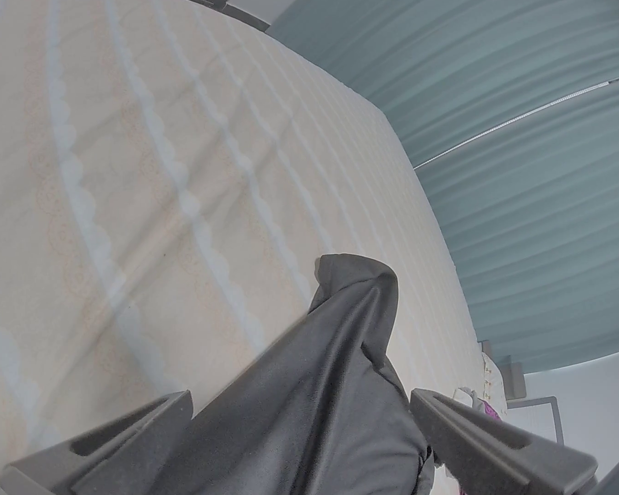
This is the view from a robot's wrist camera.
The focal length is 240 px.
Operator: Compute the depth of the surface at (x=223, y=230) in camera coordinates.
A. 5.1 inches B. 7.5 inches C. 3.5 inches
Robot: B. 7.5 inches
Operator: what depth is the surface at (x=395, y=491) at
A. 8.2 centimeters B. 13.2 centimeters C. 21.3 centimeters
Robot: C. 21.3 centimeters
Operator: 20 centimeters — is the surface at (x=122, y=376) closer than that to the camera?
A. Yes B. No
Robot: A. Yes
